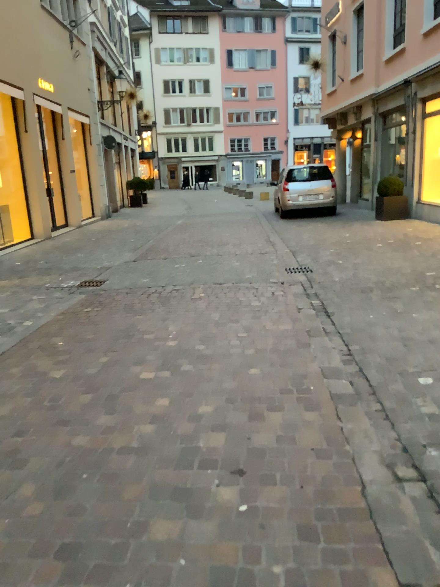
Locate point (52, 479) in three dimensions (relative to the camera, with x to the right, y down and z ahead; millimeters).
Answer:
(-750, 867, 2178)

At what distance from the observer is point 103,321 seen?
15.3ft

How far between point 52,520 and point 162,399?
1108 millimetres

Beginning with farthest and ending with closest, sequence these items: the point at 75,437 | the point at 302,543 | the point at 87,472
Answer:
the point at 75,437 > the point at 87,472 > the point at 302,543

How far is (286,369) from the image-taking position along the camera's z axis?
331 centimetres

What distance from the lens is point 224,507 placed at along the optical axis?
1.95 m

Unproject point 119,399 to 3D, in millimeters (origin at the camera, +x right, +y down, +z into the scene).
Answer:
(-614, 688, 2969)

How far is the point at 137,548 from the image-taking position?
68.5 inches

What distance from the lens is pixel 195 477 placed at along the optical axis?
2.15m

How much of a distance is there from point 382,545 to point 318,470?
0.48m

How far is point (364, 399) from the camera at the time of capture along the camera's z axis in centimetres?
283

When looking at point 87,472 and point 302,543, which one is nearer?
point 302,543

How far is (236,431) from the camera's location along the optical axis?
253 cm

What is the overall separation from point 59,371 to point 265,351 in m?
1.52

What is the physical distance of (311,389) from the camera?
9.77 ft

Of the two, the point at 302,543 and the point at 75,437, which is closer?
the point at 302,543

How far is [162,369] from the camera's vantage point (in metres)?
3.42

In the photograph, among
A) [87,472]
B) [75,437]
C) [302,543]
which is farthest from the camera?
[75,437]

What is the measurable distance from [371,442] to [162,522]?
1100mm

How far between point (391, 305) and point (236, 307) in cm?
152

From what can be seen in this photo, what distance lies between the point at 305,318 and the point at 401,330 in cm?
85

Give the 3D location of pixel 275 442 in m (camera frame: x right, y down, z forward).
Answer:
(0.28, 0.77, 2.40)
